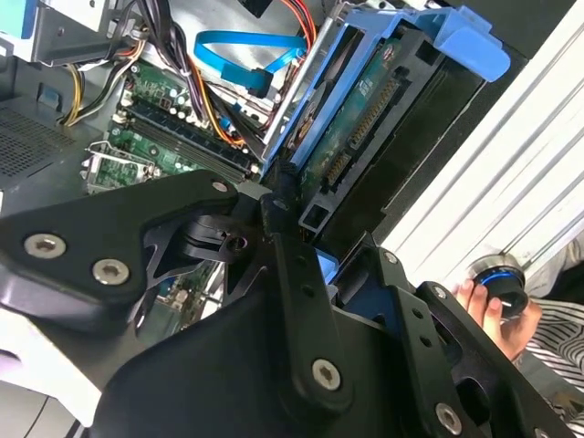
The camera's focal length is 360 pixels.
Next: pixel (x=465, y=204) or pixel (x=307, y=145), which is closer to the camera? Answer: pixel (x=307, y=145)
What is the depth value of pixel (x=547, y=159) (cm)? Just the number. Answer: 39.3
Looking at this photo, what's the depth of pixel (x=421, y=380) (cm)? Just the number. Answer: 7.1
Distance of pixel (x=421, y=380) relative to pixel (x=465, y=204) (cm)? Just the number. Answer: 40.1
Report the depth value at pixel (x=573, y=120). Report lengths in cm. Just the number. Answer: 37.2
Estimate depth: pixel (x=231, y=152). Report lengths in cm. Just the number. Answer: 37.3
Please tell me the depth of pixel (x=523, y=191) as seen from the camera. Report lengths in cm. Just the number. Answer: 41.3
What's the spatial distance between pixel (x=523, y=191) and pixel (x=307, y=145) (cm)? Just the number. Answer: 36.8
